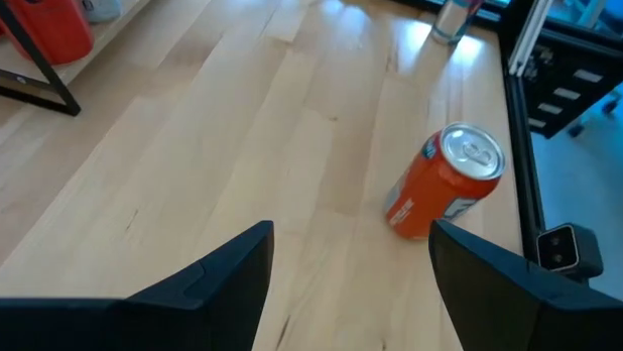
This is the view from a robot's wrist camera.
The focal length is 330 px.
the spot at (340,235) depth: 0.33 metres
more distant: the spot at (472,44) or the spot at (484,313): the spot at (472,44)
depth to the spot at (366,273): 0.31 metres
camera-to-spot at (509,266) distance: 0.07 metres
